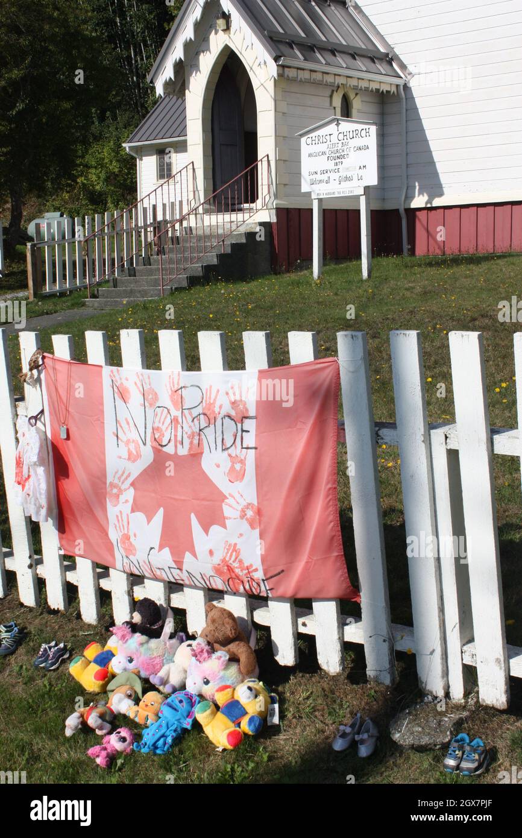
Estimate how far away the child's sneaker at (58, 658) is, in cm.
385.7
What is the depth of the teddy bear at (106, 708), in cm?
338.3
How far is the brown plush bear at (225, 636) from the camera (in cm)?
340.8
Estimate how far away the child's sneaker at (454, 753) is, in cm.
286.9
